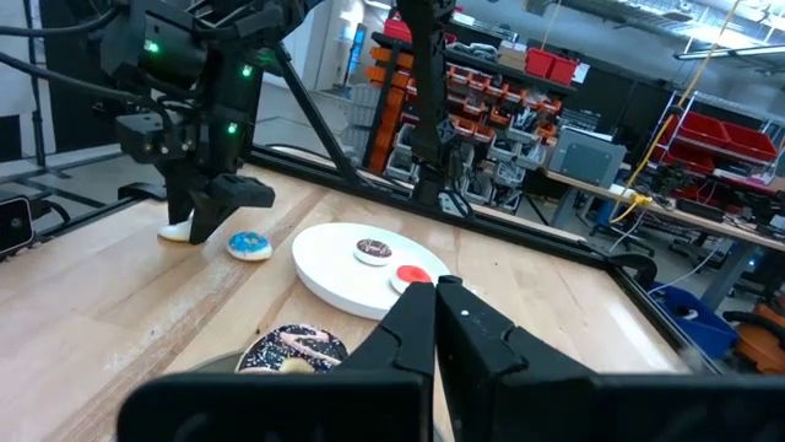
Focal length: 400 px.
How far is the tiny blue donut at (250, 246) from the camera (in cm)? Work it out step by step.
Physical size ≈ 4.9 cm
Edge pixels: (226, 246), (271, 246)
Apparent size = 271 - 226 = 45 px
Distance = focal length * physical size / apparent size = 400 * 4.9 / 45 = 43.6 cm
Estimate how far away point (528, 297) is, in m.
0.538
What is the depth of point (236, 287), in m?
0.385
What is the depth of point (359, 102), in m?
2.478
